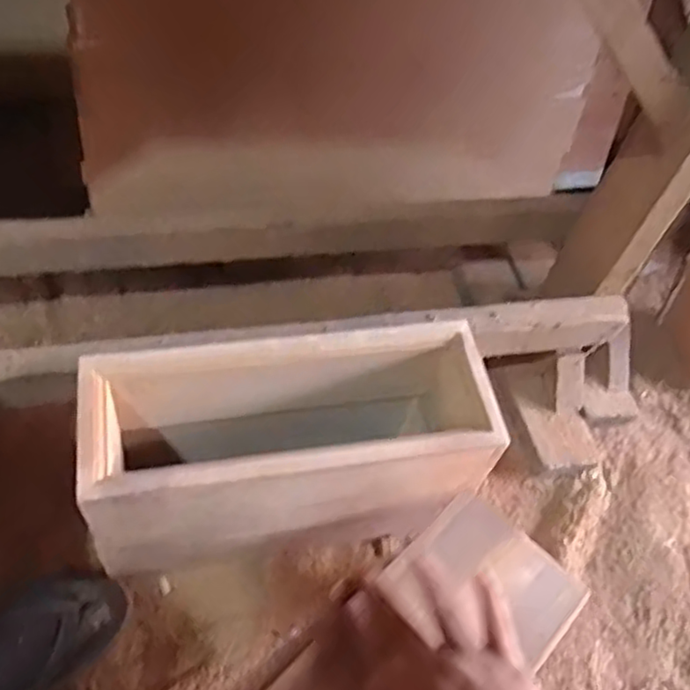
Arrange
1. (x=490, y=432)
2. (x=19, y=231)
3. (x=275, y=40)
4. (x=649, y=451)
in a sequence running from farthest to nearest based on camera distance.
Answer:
(x=649, y=451) → (x=275, y=40) → (x=19, y=231) → (x=490, y=432)

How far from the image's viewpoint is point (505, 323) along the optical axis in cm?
78.7

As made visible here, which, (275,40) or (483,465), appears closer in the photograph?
(483,465)

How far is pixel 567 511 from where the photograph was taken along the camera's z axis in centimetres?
87.5

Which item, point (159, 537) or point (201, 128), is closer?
point (159, 537)

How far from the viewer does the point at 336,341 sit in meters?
0.70

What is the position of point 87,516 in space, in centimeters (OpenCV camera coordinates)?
(-22.5, 15.0, 59.4)

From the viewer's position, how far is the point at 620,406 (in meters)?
0.95

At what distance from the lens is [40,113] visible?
1121mm

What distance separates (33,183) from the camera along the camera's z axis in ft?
3.85

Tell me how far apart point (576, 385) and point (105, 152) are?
2.287 ft

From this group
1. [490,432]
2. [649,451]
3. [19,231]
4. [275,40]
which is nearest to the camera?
[490,432]

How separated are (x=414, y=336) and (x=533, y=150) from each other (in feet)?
1.55

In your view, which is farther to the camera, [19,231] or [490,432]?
[19,231]

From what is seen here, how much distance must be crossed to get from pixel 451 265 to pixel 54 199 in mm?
714

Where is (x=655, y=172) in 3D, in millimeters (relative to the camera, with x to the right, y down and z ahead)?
(316, -175, 692)

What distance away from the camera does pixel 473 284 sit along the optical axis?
1021 millimetres

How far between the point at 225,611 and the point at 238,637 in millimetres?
33

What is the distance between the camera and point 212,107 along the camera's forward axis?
2.947 feet

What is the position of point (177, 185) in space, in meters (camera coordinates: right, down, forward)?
(-0.231, -0.220, 0.938)

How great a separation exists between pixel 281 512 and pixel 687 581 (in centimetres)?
53.5

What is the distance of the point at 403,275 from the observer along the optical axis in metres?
1.09

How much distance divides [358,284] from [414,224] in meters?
0.21
